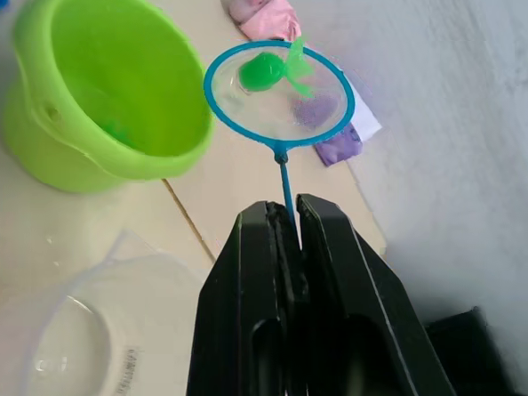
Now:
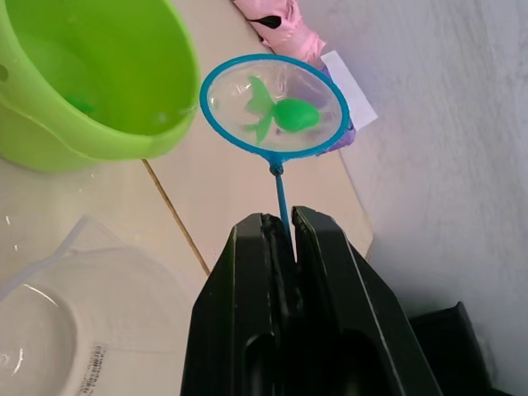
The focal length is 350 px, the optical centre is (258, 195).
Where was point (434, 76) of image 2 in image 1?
[435, 86]
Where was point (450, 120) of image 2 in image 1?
[453, 127]
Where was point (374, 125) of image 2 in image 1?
[379, 135]
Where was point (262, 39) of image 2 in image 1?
hidden
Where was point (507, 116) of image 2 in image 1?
[509, 120]
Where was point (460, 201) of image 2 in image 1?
[469, 205]
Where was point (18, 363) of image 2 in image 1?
[61, 367]
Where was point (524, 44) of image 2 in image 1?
[521, 51]
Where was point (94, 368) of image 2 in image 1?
[127, 371]
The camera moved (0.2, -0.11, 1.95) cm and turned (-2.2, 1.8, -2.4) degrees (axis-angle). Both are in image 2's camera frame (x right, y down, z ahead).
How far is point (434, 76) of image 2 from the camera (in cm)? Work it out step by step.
Match in image 1: (435, 86)
Lens distortion: small
Corrected for the turn = (435, 86) rotated by (2.2, -1.8, 2.4) degrees = (428, 80)
Parallax in x = 428 - 434 = -6 px, too small to triangulate
Estimated depth ≈ 48.8 cm
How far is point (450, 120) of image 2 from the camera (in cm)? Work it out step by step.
Match in image 1: (453, 127)
Lens distortion: small
Corrected for the turn = (453, 127) rotated by (2.2, -1.8, 2.4) degrees = (443, 122)
Parallax in x = 443 - 450 = -7 px, too small to triangulate
Estimated depth ≈ 50.6 cm
